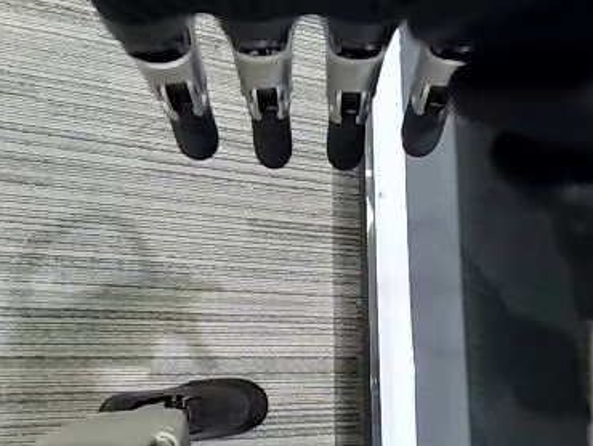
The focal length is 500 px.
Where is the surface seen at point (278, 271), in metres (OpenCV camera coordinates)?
(-0.025, 0.066, 0.660)

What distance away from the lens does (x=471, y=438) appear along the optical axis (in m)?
0.508

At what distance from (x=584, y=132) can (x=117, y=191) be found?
0.628 m

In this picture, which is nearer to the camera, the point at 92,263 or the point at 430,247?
the point at 430,247

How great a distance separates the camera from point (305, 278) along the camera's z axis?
66.7 cm

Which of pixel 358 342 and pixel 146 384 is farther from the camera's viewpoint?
pixel 358 342

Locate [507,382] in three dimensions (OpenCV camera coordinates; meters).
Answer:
(0.239, 0.182, 0.535)

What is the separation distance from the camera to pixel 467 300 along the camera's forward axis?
1.785ft

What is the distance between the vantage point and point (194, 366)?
60.7cm

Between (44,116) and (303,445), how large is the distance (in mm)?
509

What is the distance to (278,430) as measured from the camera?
24.10 inches

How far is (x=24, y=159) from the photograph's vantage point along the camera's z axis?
0.618 metres

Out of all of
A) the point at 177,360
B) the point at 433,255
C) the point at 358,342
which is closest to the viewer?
the point at 433,255

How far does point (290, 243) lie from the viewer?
67.3cm

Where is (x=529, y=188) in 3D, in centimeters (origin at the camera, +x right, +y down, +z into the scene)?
(3.6, -0.5, 7.5)

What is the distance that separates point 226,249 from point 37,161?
0.236 meters

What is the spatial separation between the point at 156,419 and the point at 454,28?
1.137 feet

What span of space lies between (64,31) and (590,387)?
71.8 cm

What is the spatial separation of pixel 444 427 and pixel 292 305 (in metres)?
0.247

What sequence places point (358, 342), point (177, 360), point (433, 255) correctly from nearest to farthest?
point (433, 255), point (177, 360), point (358, 342)

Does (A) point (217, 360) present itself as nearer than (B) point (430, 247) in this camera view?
No

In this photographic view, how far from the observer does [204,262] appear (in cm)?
63.9

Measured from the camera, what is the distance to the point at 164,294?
61.8cm
